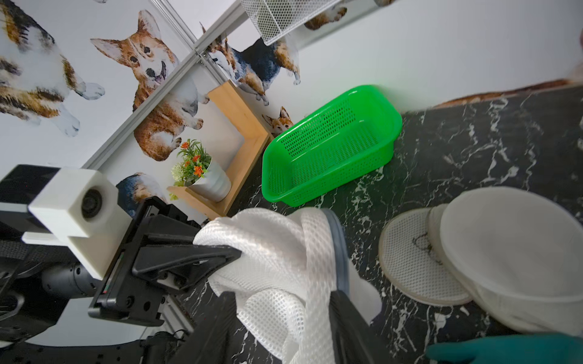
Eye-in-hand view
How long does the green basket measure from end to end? approx. 382 mm
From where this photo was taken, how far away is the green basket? approx. 649 mm
